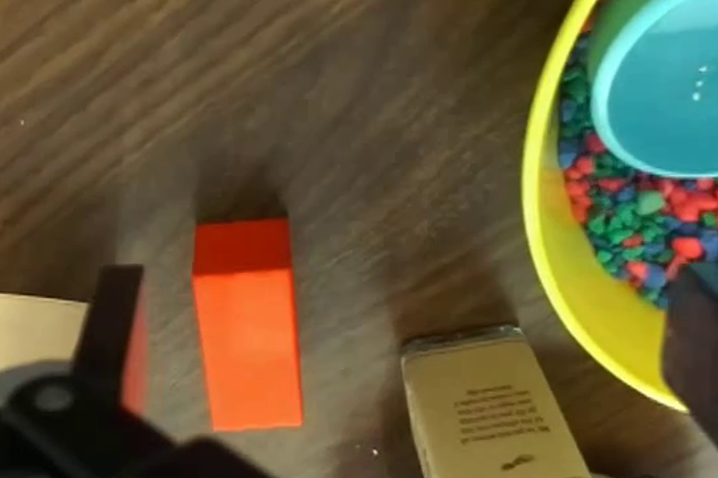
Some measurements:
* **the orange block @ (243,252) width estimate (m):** 0.028
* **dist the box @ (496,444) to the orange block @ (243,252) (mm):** 92
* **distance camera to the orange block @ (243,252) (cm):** 28.5
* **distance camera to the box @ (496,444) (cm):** 28.2
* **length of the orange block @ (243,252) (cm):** 6.4
